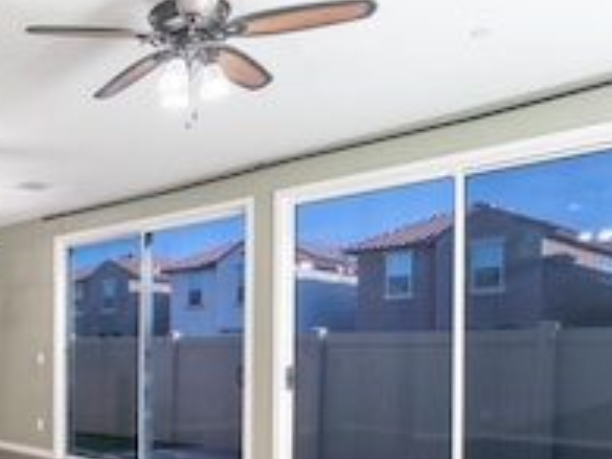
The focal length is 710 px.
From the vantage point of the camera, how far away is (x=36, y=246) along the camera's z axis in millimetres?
7946

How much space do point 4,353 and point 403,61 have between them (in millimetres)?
5826

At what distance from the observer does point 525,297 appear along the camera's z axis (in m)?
5.60

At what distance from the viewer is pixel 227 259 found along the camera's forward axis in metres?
7.02

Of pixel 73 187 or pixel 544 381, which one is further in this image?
pixel 73 187

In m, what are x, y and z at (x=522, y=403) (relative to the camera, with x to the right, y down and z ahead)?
(1.33, 1.24, 5.66)

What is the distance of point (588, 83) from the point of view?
5.15m

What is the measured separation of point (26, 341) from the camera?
7.86 metres

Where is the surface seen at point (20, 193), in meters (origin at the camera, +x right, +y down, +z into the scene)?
(-2.74, -0.41, 6.67)

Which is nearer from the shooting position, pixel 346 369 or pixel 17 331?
pixel 346 369

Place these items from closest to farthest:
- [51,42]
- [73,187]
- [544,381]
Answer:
1. [51,42]
2. [544,381]
3. [73,187]

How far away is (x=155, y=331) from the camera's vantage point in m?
7.34

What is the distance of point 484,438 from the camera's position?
5556mm

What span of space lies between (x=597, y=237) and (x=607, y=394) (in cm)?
99

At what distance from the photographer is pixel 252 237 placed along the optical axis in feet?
20.8

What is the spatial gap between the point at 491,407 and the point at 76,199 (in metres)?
4.12

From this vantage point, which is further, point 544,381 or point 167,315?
point 167,315

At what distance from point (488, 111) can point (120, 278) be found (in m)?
3.88

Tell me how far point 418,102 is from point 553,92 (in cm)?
72

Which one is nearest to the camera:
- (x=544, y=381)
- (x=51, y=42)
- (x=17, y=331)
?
(x=51, y=42)

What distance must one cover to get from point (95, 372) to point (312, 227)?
3.16 metres

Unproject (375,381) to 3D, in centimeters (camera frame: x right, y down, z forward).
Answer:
(48, 131, 654)

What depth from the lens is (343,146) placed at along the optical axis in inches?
235
